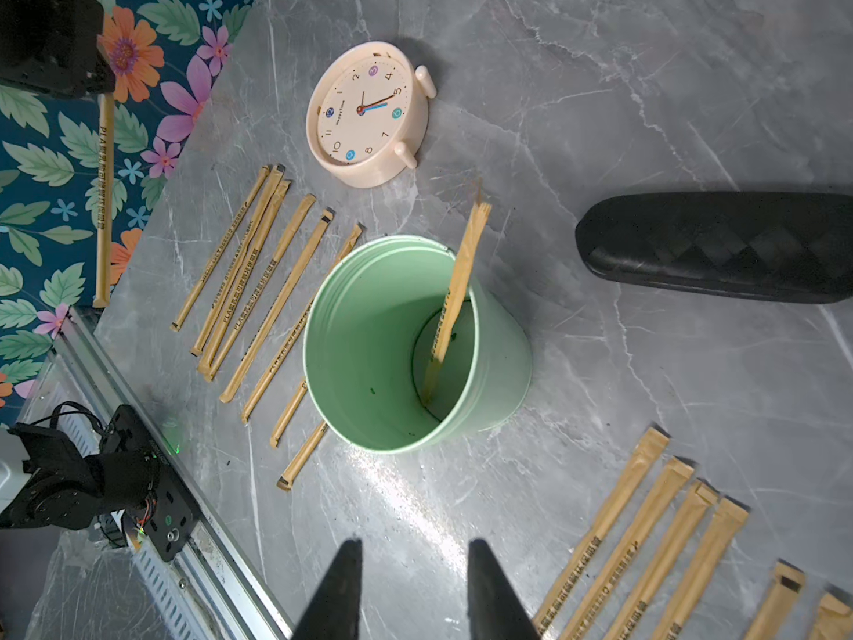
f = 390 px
How far forward along the gripper's pointing direction does the black oblong case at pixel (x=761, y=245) sit relative to the gripper's fingertips in millimetres? Use a full sentence. Answer: The approach depth from the fingertips to the black oblong case is about 172 mm.
What lateral offset separates the black oblong case from the gripper's fingertips in millimetres? Use a full sentence. Answer: Relative to the jaws, the side-to-side position of the black oblong case is 213 mm right.
In the end effector frame, what up/down move lines me up with the black oblong case in millimetres? Use a full sentence. Answer: In the gripper's frame, the black oblong case sits relative to its pointing line, up or down, at 30 mm up.
